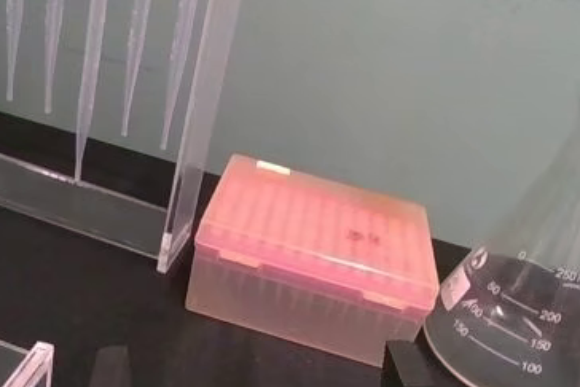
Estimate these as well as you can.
Q: In this picture, how far from the camera is the pink tip box at x=314, y=258, in inches? Use a full sentence.
A: The depth at the pink tip box at x=314, y=258 is 11.5 in.
Q: the pink tip box at x=314, y=258 how wide
Report lengths in inches. Use a full sentence.
A: A grasp on the pink tip box at x=314, y=258 requires a jaw opening of about 4.4 in.
Q: Give me the depth of the conical flask at x=542, y=276. Report lengths in inches. Use a full sentence.
A: From the viewpoint of this photo, the conical flask at x=542, y=276 is 11.3 in away.
